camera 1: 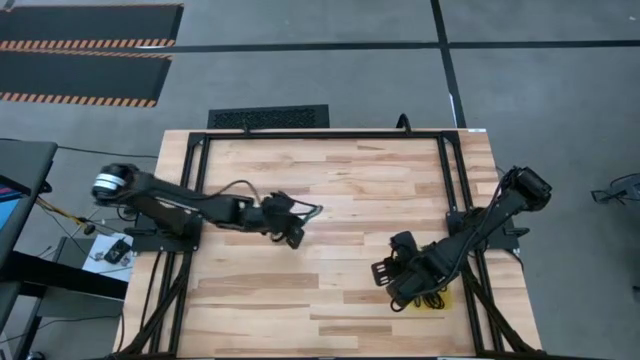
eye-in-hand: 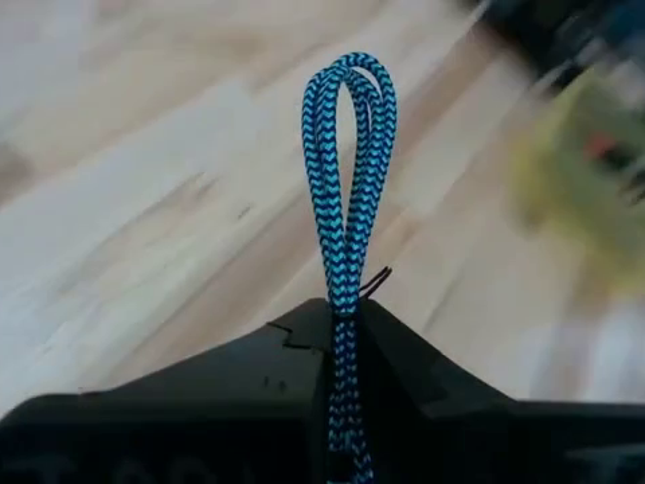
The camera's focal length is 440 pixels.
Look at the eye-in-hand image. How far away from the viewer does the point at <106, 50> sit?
Approx. 27.5 centimetres.

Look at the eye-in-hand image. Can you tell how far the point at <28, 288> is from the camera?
Approx. 20.3 centimetres.

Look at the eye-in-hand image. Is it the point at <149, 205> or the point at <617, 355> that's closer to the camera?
The point at <149, 205>.

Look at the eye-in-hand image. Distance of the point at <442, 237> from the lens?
Approx. 34.2 centimetres.

